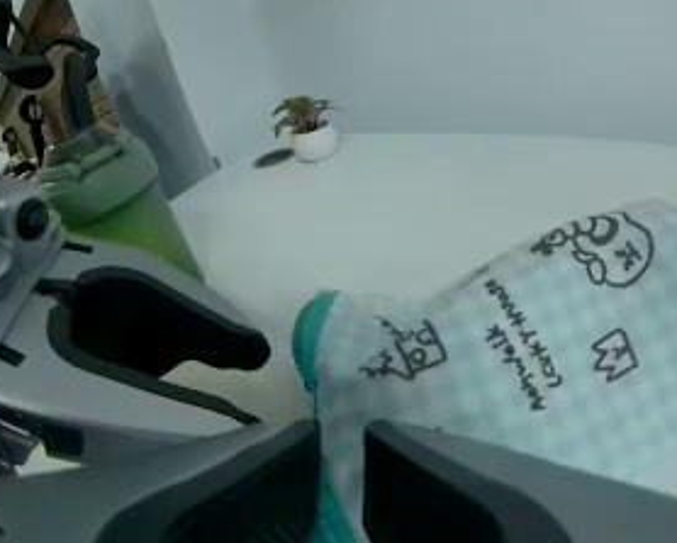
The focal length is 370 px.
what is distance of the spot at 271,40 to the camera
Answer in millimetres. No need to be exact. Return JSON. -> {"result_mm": 608}
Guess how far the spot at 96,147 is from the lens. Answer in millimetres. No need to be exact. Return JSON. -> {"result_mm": 210}
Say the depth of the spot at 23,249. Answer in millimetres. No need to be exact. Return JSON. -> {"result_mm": 120}
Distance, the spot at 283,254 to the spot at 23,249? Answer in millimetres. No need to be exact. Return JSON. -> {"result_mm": 217}
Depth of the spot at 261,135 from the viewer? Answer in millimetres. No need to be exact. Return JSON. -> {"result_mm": 690}
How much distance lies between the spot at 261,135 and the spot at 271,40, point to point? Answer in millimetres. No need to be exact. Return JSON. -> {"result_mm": 184}
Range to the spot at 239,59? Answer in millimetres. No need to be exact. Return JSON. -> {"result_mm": 608}
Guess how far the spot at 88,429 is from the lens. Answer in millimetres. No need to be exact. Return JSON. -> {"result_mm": 101}
